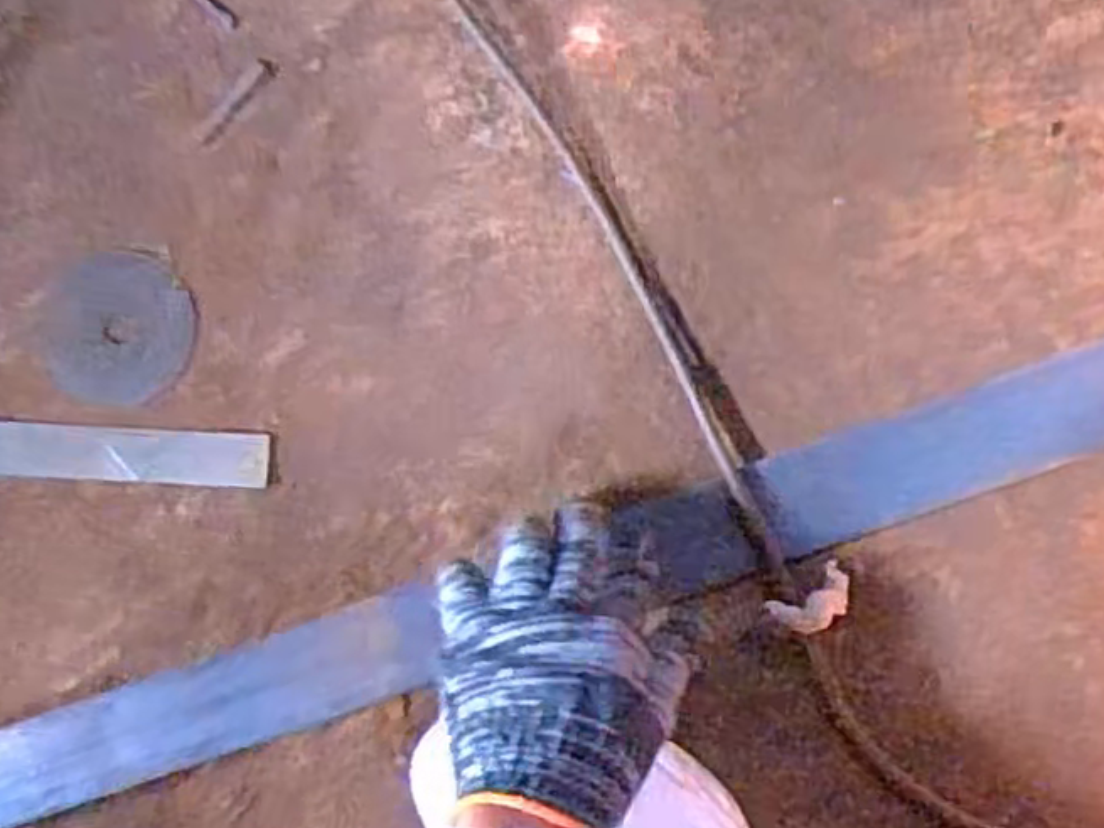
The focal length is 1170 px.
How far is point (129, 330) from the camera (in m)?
0.56
